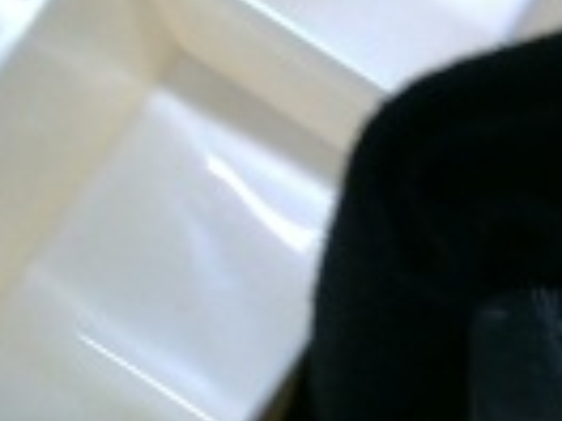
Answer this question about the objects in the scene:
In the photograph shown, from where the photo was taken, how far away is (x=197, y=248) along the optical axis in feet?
0.57

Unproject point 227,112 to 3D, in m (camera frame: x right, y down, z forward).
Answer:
(-0.009, -0.018, 0.179)

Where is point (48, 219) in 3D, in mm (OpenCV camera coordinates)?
(-40, 2, 176)

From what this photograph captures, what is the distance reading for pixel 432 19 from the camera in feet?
0.59

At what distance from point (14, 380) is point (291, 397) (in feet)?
0.22

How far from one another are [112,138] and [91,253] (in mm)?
21

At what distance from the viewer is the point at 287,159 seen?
0.579ft

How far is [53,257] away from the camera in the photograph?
0.583 feet

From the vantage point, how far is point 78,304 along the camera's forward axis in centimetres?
17.5

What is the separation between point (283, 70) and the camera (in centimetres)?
15.2

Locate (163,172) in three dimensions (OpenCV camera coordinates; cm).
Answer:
(-2.1, -0.7, 17.9)

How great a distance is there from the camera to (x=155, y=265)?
176 mm

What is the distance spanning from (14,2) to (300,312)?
8.0 cm

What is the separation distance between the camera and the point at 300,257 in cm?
17.3

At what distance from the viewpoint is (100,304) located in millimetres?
175
